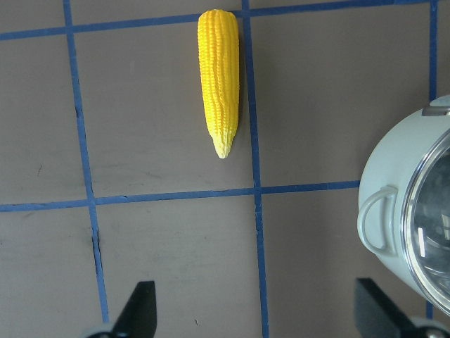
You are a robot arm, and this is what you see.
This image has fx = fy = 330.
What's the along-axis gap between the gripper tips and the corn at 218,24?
25.2cm
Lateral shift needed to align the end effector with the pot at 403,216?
16.0cm right
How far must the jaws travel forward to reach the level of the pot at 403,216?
15.6cm
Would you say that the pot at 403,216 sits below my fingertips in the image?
no
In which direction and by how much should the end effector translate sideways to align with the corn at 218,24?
2.3cm left
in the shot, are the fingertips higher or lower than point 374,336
higher
